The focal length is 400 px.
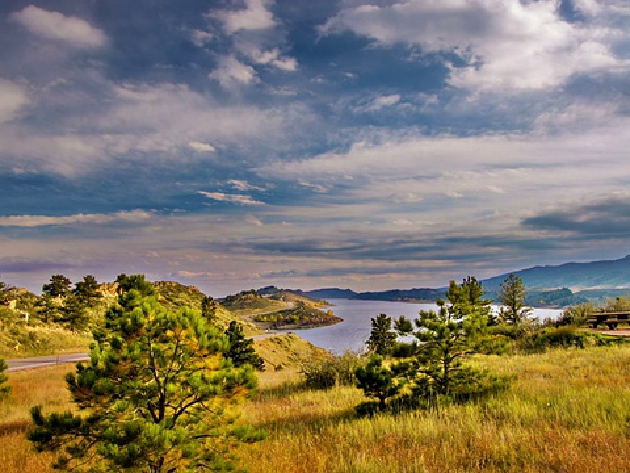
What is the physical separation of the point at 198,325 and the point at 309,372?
10820 millimetres

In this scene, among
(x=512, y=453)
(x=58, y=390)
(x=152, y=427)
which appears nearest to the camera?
(x=152, y=427)

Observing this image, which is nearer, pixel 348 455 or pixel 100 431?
pixel 100 431

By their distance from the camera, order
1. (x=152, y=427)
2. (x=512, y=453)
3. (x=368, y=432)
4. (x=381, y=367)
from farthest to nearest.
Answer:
(x=381, y=367) > (x=368, y=432) > (x=512, y=453) > (x=152, y=427)

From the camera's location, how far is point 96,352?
415 cm

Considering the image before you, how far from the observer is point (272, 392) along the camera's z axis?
13.7 meters

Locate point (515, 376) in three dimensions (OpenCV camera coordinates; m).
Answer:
(5.41, 3.78, 10.68)

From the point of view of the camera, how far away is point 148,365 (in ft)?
14.2

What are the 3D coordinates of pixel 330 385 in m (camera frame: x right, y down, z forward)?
(0.53, 5.14, 13.77)

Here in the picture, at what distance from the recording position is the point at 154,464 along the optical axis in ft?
13.1

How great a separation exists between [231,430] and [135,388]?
1.09 metres

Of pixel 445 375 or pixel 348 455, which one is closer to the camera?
pixel 348 455

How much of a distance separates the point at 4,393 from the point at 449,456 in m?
15.6

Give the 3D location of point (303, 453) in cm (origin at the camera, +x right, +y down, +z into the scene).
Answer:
(-16, 323, 595)

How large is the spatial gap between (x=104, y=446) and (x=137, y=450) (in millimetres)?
299

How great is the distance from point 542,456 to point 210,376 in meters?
4.31

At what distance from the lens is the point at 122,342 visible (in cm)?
417

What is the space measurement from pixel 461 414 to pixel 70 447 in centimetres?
623

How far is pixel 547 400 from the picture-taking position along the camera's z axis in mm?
8004

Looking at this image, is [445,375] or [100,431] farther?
[445,375]

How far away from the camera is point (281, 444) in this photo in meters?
6.61

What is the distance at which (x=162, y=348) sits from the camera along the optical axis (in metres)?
4.31

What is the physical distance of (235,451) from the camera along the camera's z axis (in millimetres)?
4335
